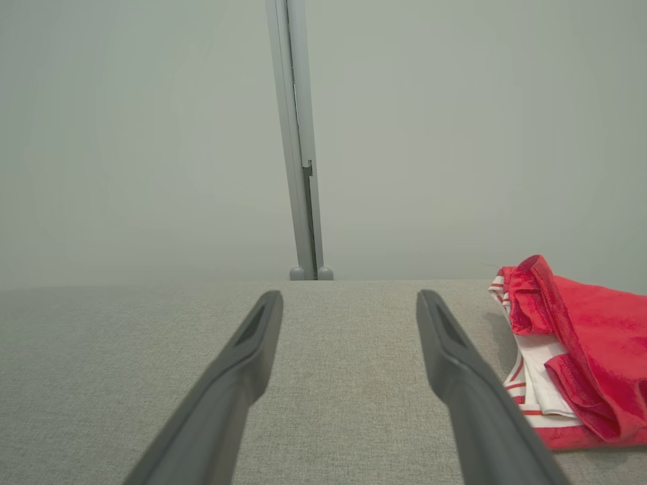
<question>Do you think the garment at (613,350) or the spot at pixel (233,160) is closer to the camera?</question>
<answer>The garment at (613,350)</answer>
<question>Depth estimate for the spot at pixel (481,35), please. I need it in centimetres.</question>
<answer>Roughly 64.2 cm</answer>
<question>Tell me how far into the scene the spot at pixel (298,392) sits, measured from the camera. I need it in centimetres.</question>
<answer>Roughly 29.7 cm</answer>
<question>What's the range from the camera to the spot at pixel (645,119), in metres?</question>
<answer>Roughly 0.634 m</answer>
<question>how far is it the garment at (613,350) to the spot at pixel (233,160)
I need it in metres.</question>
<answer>Roughly 0.763 m</answer>
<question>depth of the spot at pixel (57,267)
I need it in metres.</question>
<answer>Roughly 0.967 m</answer>
